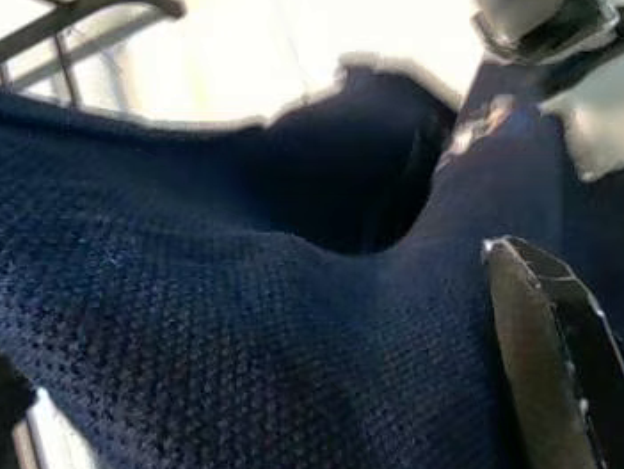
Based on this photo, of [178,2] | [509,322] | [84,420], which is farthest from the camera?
[178,2]

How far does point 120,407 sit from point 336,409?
0.072 ft

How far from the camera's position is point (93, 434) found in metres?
0.066

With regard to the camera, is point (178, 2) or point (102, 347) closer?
point (102, 347)

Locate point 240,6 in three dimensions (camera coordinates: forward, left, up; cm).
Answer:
(99.0, 9.9, 31.9)

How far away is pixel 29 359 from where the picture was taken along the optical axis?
67mm

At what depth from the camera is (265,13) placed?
97.8 cm

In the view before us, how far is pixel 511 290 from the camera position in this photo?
9.6cm

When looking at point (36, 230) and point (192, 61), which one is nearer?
point (36, 230)

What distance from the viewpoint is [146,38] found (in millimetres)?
1041

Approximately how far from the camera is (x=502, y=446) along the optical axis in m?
0.084

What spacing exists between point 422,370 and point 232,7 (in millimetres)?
975

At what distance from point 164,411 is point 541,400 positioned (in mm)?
40

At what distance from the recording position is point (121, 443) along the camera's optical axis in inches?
2.54

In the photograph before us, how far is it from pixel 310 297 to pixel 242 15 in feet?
3.141

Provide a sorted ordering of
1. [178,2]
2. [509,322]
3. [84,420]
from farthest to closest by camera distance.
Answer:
[178,2] > [509,322] > [84,420]

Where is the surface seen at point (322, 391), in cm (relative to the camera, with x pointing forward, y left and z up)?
(7.6, -0.1, -1.6)

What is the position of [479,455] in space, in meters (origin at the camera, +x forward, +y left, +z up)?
(0.081, -0.018, -0.024)

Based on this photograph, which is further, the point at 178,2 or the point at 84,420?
the point at 178,2

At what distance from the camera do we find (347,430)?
73 mm

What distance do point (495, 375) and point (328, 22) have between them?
0.906m

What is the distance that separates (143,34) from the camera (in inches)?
40.98

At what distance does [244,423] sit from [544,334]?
1.44 inches
